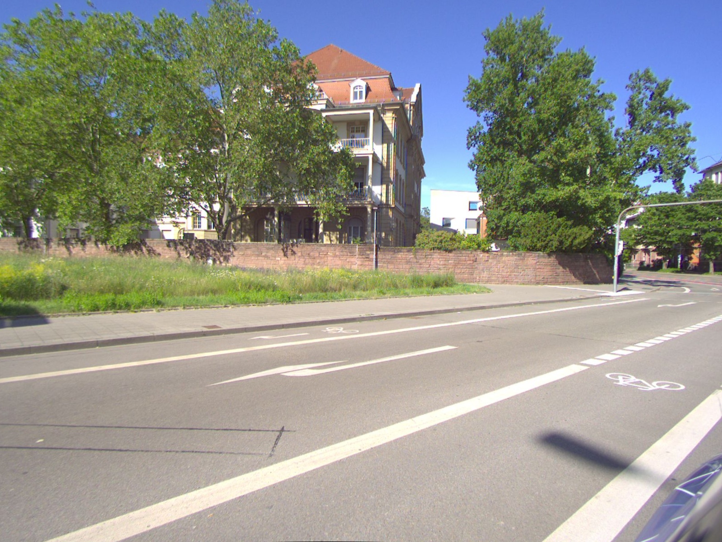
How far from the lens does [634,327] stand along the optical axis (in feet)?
39.4

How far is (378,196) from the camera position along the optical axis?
4262 cm

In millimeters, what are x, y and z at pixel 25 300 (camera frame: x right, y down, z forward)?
(-8327, 702, 10571)

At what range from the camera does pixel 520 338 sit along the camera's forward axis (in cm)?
969

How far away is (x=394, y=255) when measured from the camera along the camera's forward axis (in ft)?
99.1

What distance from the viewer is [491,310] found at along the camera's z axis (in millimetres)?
15621

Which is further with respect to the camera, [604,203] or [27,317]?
[604,203]

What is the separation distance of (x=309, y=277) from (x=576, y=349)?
1111 cm

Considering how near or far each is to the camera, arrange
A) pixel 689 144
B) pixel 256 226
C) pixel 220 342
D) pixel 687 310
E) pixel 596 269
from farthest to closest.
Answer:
pixel 256 226, pixel 596 269, pixel 689 144, pixel 687 310, pixel 220 342

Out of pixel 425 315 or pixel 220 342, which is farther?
pixel 425 315

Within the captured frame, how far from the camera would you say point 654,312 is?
15696 mm

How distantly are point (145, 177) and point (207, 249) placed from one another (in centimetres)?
706

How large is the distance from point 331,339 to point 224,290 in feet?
22.0

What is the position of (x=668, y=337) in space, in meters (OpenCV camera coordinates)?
(6.70, 1.39, 10.33)

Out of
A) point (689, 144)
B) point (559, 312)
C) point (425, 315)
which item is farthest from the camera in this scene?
point (689, 144)

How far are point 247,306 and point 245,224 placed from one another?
1336 inches

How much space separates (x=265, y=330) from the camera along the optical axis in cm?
989

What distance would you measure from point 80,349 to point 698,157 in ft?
119

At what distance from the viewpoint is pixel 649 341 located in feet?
31.8

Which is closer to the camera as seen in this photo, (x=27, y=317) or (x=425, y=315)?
(x=27, y=317)

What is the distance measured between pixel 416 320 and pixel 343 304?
293cm

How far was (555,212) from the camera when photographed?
3334cm

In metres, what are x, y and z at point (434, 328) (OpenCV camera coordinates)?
(1.74, 1.33, 10.88)
